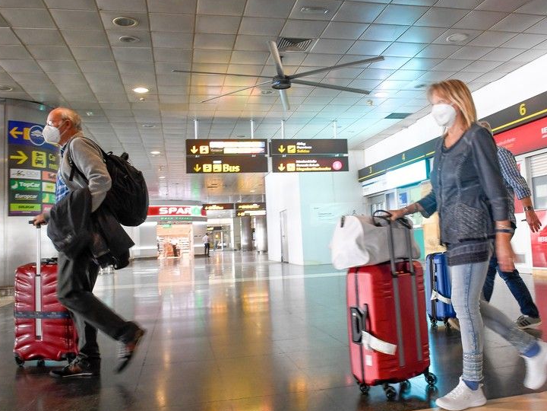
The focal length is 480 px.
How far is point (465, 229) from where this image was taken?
224 centimetres

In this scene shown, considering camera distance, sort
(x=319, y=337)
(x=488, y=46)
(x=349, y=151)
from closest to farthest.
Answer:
(x=319, y=337), (x=488, y=46), (x=349, y=151)

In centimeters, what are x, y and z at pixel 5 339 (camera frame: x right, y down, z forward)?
(-259, 129, 474)

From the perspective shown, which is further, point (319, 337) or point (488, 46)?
point (488, 46)

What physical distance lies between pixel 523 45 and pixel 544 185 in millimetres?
2674

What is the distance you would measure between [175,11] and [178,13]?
0.25ft

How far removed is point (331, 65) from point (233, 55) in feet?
5.93

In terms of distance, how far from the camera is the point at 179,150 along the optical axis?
15.7 meters

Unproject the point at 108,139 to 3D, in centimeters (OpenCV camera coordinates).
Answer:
(-464, -185, 1363)

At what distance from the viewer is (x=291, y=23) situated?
6.85 m

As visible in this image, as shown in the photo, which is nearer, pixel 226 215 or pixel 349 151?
pixel 349 151

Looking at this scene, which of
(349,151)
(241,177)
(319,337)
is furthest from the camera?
(241,177)

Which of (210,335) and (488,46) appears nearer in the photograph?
(210,335)

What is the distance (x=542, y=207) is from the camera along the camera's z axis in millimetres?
9125

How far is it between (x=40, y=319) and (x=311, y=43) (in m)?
5.76

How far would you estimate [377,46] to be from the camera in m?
7.79

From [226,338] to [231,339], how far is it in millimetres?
70

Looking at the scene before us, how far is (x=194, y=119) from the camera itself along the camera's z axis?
38.4ft

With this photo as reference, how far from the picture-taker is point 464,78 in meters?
9.59

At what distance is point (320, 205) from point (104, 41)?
10.3 m

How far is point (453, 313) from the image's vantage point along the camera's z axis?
404 centimetres

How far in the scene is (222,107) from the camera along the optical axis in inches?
426

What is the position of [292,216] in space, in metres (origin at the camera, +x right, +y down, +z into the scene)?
(0.66, 0.39, 17.05)
